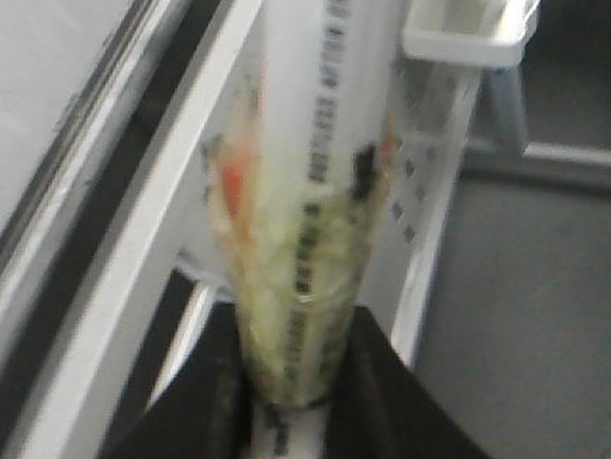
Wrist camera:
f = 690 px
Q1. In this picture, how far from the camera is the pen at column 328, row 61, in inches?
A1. 2.5 in.

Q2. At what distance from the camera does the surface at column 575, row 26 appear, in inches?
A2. 44.3 in or so.

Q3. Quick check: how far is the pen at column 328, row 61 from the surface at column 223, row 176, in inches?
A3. They're about 1.2 in apart.

